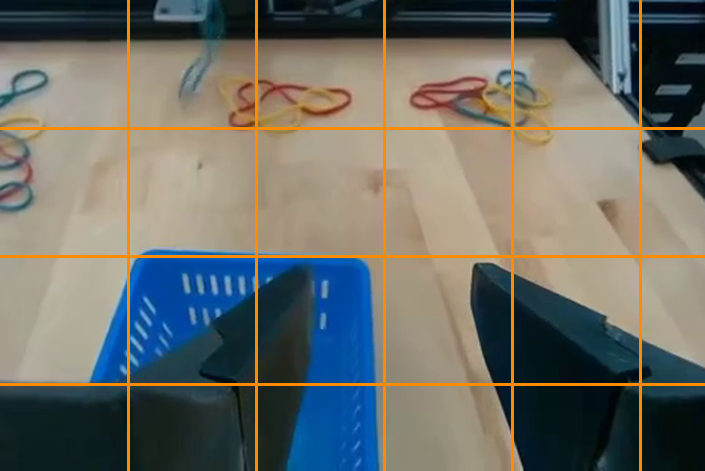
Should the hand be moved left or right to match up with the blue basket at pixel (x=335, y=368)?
left

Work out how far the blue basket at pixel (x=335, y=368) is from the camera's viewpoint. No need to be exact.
about 25 cm

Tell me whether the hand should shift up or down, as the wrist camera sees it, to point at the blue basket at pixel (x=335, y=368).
down

